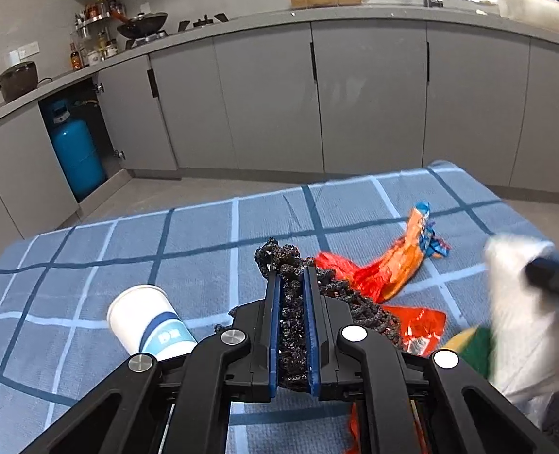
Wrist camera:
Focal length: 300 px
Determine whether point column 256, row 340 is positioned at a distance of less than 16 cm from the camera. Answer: Yes.
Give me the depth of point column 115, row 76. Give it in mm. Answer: 1315 mm.
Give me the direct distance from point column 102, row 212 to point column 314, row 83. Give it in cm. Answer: 132.2 cm.
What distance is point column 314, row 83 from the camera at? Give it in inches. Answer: 42.0 in.
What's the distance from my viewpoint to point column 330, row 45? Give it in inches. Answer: 37.3 in.
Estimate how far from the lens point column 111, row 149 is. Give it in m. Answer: 1.731 m.
